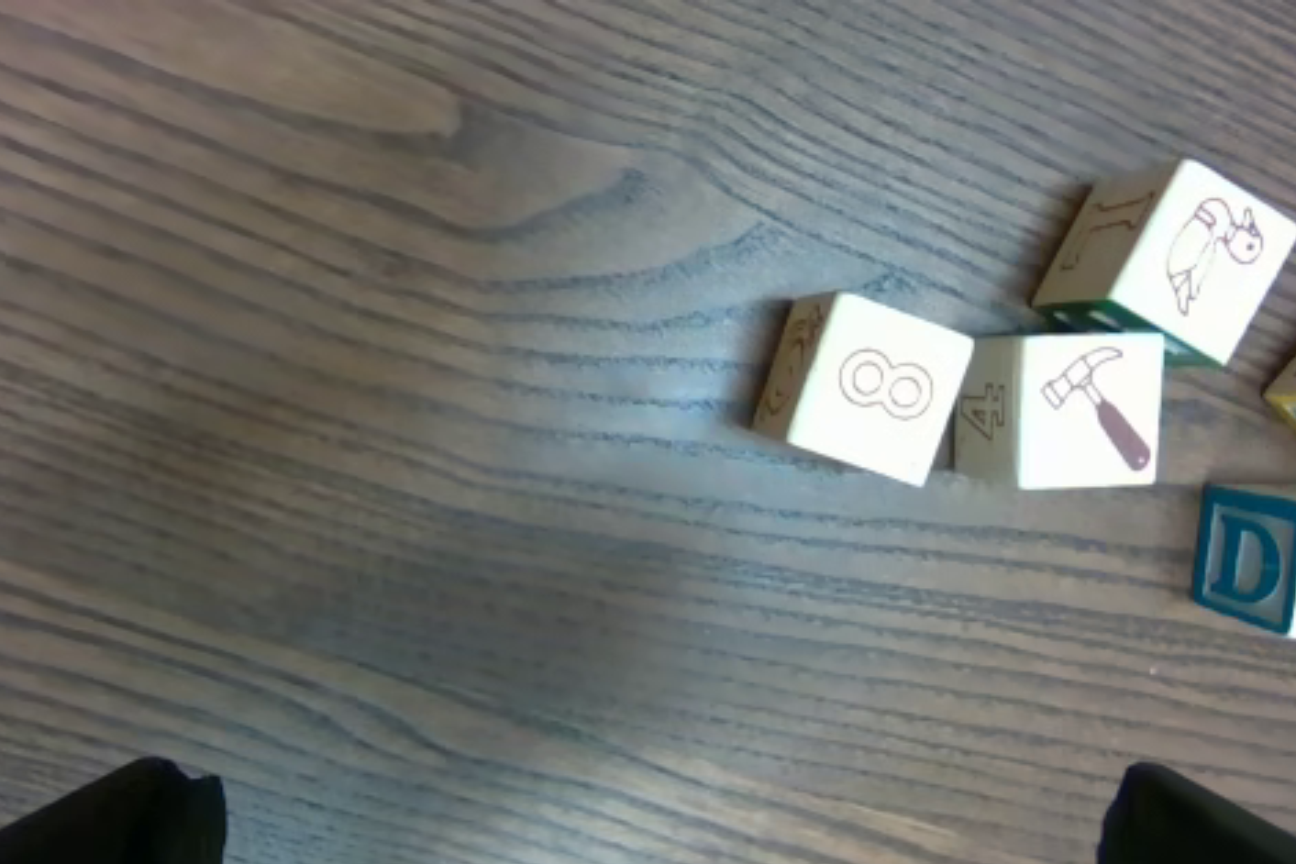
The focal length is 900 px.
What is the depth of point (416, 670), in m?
0.197
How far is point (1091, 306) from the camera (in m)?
0.179
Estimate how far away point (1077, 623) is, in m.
0.213
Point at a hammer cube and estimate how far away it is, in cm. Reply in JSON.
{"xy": [1093, 408], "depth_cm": 17.4}
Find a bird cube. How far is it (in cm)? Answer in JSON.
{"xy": [1187, 254], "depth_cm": 17.2}
